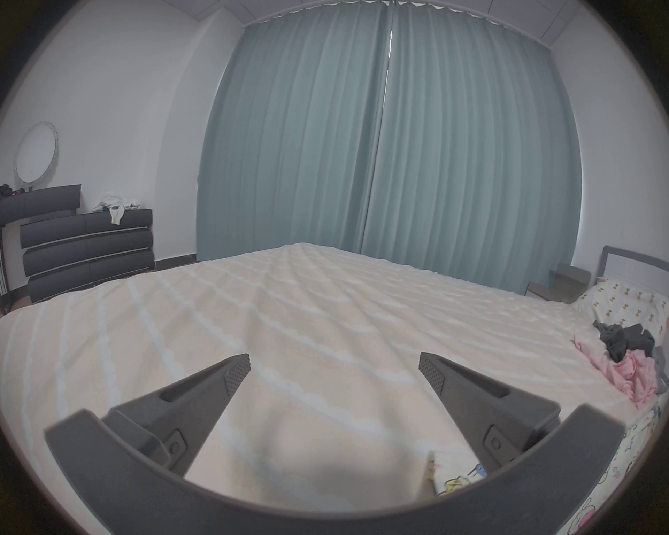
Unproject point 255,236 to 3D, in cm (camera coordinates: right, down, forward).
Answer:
(-62.0, -24.6, 135.8)

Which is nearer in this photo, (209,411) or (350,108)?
(209,411)

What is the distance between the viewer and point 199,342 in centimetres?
18.8

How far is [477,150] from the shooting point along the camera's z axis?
2.649ft

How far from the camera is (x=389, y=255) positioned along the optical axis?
3.630ft

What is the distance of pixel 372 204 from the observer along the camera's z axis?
1.060 m

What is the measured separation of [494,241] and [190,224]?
8.308 ft

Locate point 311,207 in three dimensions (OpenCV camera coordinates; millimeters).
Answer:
(-147, -404, 1173)

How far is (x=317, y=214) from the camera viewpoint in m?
1.173

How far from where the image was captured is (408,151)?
3.077 feet

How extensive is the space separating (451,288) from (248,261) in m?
0.731

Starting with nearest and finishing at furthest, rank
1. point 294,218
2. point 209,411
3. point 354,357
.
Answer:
point 209,411, point 354,357, point 294,218

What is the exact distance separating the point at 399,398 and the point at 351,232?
104.4 cm

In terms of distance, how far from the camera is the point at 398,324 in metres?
0.315

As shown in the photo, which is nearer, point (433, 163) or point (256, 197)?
point (433, 163)

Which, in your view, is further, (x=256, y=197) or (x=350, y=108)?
(x=256, y=197)

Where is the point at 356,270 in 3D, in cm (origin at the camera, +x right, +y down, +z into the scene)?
(8.2, 1.1, 64.2)

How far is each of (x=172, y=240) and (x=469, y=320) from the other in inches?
84.01

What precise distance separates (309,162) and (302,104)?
498 mm

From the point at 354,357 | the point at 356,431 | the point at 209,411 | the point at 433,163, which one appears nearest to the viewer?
the point at 209,411

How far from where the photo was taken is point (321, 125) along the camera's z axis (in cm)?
103.7

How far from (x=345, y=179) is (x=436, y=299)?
35.99 inches

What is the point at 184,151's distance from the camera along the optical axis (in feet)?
3.879
